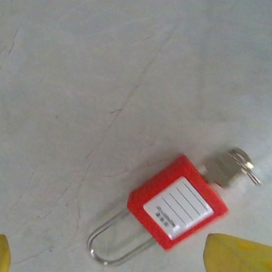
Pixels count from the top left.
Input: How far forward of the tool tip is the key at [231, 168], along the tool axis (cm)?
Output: approximately 5.5 centimetres
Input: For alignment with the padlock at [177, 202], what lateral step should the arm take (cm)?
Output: right by 4.1 centimetres
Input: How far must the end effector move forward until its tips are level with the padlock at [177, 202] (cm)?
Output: approximately 4.8 centimetres
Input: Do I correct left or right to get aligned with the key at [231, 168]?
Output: right
